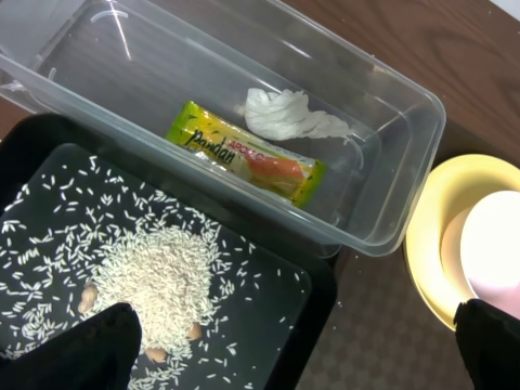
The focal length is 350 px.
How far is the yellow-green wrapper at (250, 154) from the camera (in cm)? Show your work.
Physical size ≈ 13.2 cm
Edges: (177, 118), (315, 187)
Size in pixels = √((315 - 177)² + (187 - 118)²) = 154 px
Distance = focal length · physical size / size in pixels = 350 · 13.2 / 154 = 30.0 cm
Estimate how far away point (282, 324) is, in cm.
30.4
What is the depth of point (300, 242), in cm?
30.9
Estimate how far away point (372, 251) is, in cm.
22.9
